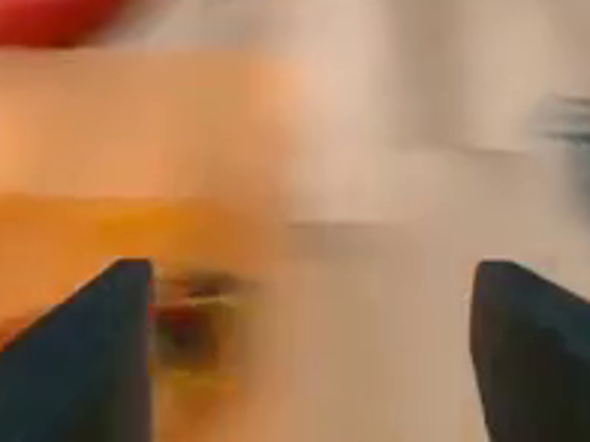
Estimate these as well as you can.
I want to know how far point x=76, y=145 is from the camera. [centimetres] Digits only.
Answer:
39.1
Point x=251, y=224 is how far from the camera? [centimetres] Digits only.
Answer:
38.8
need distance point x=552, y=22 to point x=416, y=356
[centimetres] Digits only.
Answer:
22.3
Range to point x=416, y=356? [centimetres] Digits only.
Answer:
34.2
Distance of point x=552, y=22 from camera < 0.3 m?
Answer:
no
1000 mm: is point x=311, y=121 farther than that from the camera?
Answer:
no
